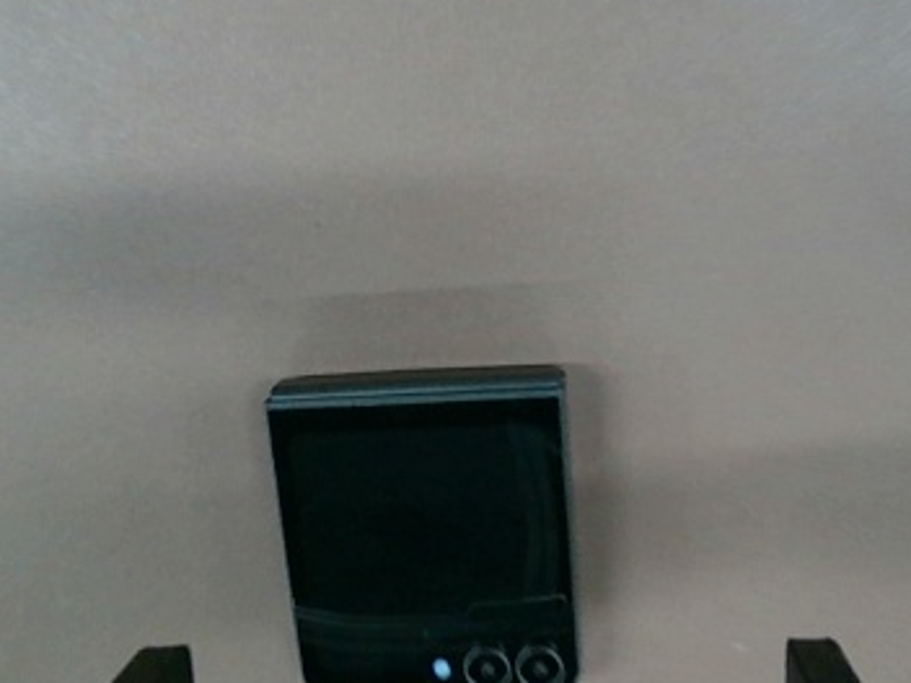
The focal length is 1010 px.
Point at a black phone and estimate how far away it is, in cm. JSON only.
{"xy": [423, 479], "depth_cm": 23.2}
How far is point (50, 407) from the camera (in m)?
0.251
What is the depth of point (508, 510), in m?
0.233
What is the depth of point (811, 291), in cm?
23.6
